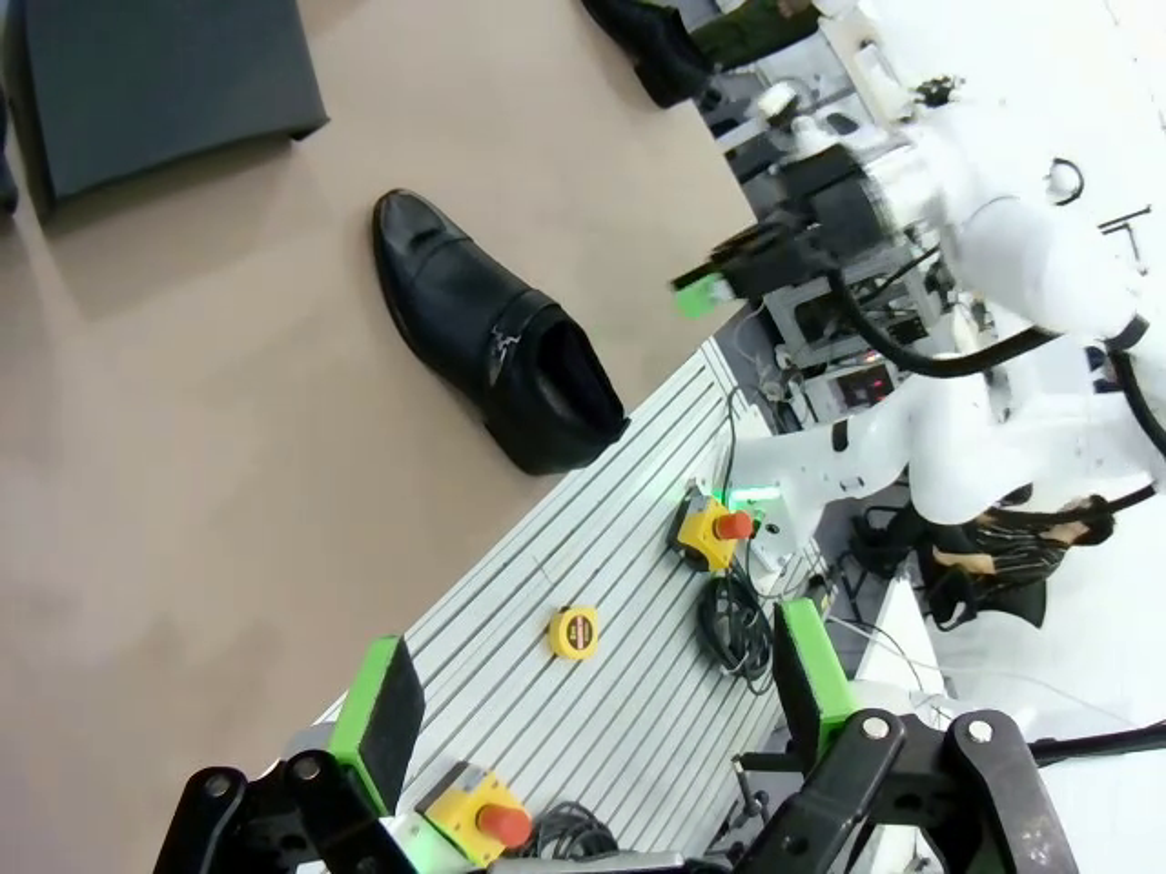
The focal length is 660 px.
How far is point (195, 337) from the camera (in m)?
0.393
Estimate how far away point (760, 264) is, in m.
0.493
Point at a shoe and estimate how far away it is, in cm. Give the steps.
Pixel: (487, 332)
Opposite edges: (439, 374), (533, 288)
Size in pixels = sqrt((533 - 439)^2 + (374 - 288)^2) = 127 px
Real size: about 10.1 cm
Distance = focal length * real size / size in pixels = 660 * 10.1 / 127 = 52.5 cm
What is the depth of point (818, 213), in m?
0.461
